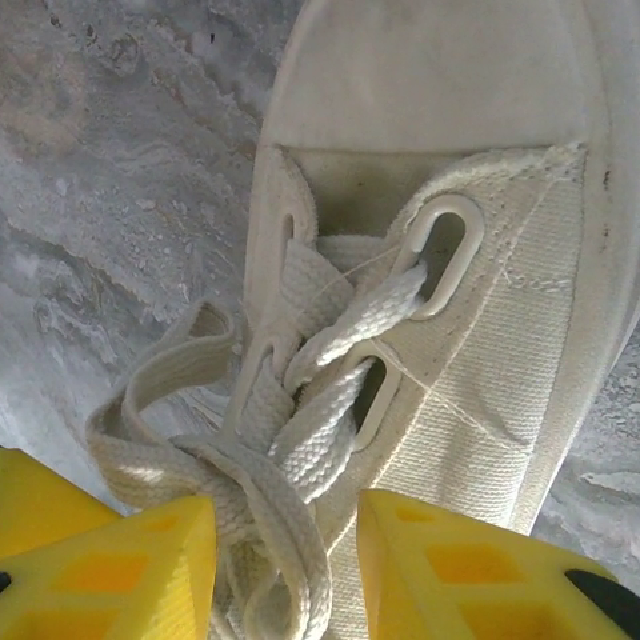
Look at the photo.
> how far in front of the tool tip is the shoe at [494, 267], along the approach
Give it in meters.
0.016 meters
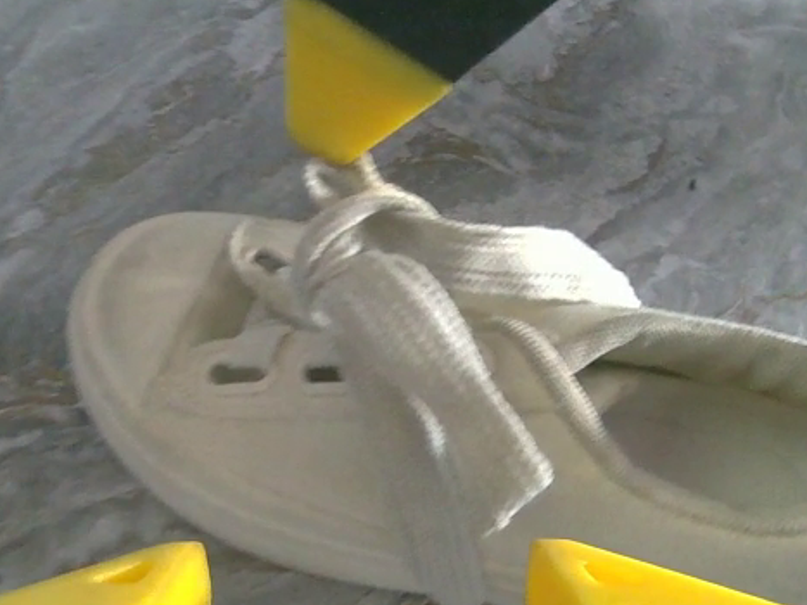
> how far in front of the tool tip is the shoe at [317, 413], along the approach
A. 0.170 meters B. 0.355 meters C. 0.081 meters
C
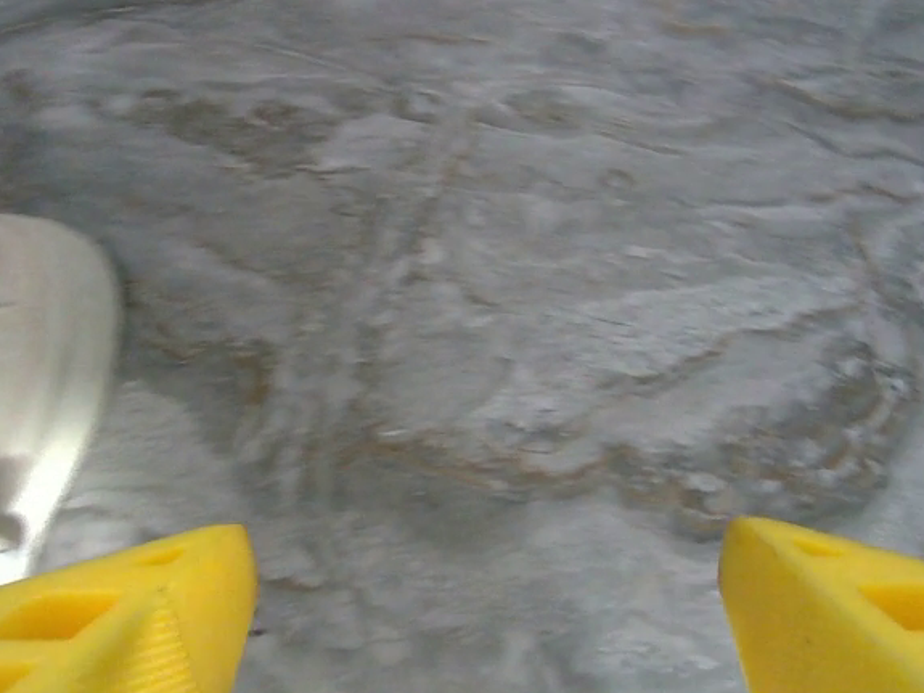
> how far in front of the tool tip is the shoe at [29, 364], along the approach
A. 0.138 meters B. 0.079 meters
A
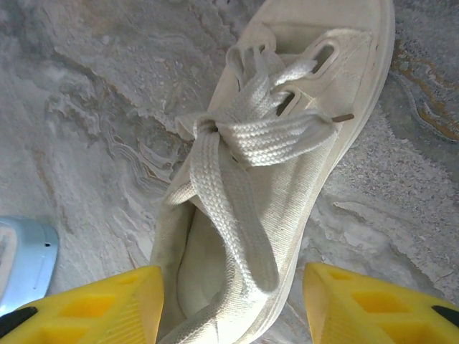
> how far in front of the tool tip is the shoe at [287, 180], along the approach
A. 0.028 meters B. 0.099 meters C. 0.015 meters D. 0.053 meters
D
